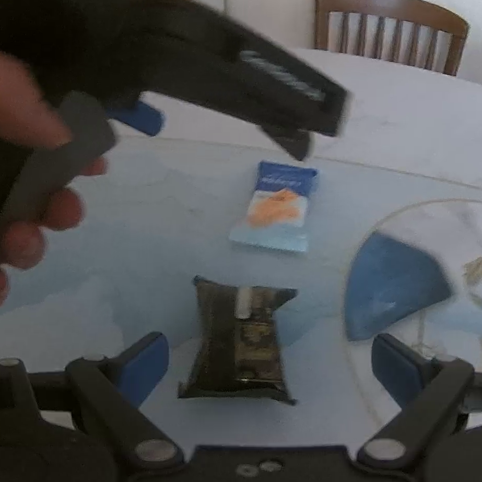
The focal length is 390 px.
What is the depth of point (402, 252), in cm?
26.2
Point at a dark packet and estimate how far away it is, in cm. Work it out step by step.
Position in the image: (239, 339)
Edges: (236, 397), (243, 286)
Size in the image = sqrt((243 - 236)^2 + (397 - 286)^2) = 111 px
True size ≈ 5.5 cm
Distance from the camera = focal length * true size / size in the image = 390 * 5.5 / 111 = 19.3 cm
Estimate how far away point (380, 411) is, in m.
0.184
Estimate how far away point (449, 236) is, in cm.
27.4
